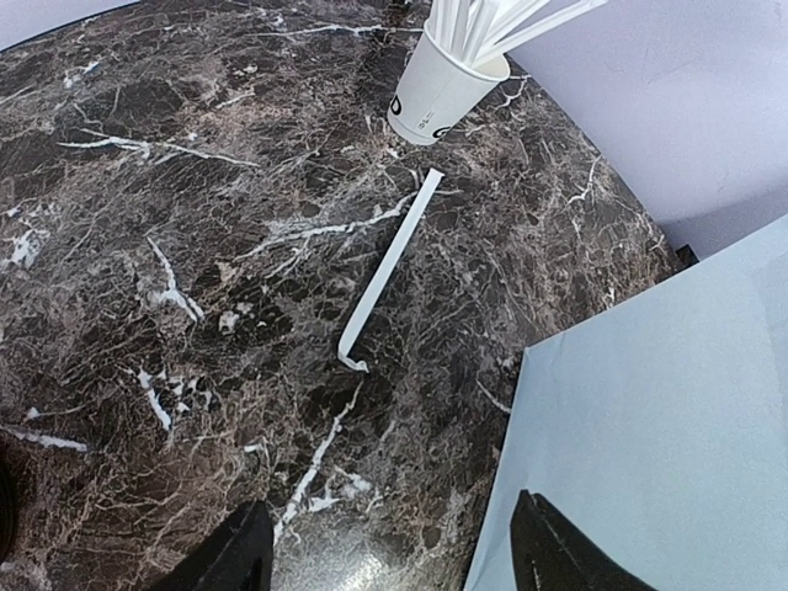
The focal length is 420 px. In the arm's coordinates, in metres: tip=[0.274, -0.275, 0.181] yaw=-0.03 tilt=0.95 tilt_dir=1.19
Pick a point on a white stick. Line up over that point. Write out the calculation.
White stick: at (512, 42)
Where the gripper would land: (273, 498)
Error right in the image ≈ 0.143 m
Error up in the image ≈ 0.355 m
Image right, in the arm's axes = (cos(yaw), sin(yaw)) = (cos(-0.03), sin(-0.03)) = (1.000, -0.030)
Image up, in the arm's axes = (-sin(yaw), cos(yaw)) = (0.030, 1.000)
Move = error right × image right + error up × image up = 0.143 × (1.000, -0.030) + 0.355 × (0.030, 1.000) = (0.154, 0.351) m
New position = tip + move = (0.274, -0.275) + (0.154, 0.351) = (0.428, 0.076) m
Length of the move = √(0.154² + 0.351²) = 0.383 m
Lined up before moving (within 0.02 m)? 0.383 ≥ 0.02, so no
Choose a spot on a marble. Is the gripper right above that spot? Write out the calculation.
Marble: at (209, 181)
Where the gripper would land: (273, 498)
Error right in the image ≈ -0.071 m
Error up in the image ≈ 0.217 m
Image right, in the arm's axes = (cos(yaw), sin(yaw)) = (cos(-0.03), sin(-0.03)) = (1.000, -0.030)
Image up, in the arm's axes = (-sin(yaw), cos(yaw)) = (0.030, 1.000)
Move = error right × image right + error up × image up = -0.071 × (1.000, -0.030) + 0.217 × (0.030, 1.000) = (-0.064, 0.219) m
New position = tip + move = (0.274, -0.275) + (-0.064, 0.219) = (0.210, -0.056) m
Length of the move = √((-0.064)² + 0.219²) = 0.228 m
Lined up (within 0.02 m)? 0.228 ≥ 0.02, so no
